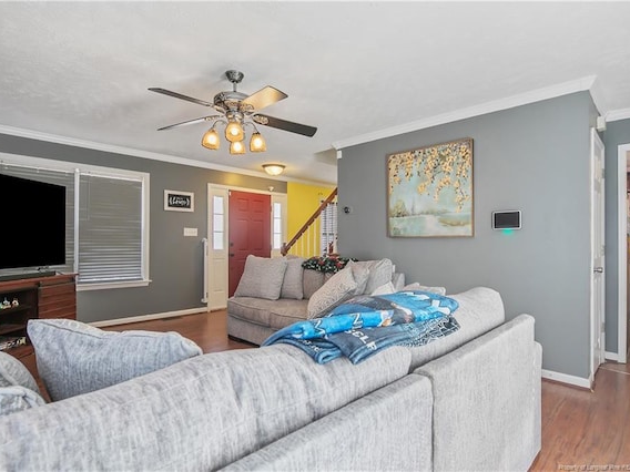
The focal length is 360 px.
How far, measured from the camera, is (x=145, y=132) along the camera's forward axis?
14.3 ft

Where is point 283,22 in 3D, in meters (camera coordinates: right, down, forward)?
(-0.18, -1.25, 2.13)

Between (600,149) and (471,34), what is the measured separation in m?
2.00

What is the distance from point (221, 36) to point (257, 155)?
10.7 ft

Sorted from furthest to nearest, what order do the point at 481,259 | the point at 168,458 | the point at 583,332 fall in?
1. the point at 481,259
2. the point at 583,332
3. the point at 168,458

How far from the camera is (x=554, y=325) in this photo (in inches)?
118

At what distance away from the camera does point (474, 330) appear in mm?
1506

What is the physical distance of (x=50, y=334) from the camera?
95 centimetres

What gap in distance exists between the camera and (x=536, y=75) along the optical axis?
278 centimetres

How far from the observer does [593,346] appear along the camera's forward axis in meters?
2.99

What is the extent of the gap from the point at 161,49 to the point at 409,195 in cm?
273

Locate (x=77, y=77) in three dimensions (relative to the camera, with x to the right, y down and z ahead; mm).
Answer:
(-1868, -1251, 2886)

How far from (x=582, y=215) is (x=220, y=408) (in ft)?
10.5

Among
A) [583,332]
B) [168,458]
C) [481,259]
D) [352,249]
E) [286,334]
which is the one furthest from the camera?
[352,249]

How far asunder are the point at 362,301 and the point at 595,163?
2.88m

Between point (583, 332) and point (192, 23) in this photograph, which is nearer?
point (192, 23)

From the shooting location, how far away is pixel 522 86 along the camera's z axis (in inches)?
118

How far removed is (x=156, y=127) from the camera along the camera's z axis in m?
4.21

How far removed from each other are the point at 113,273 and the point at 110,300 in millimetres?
376

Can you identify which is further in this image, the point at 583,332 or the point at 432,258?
the point at 432,258

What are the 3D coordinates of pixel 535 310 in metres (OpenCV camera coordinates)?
(1.92, 0.65, 3.10)

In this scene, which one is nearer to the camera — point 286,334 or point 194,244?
point 286,334

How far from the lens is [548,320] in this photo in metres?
3.03
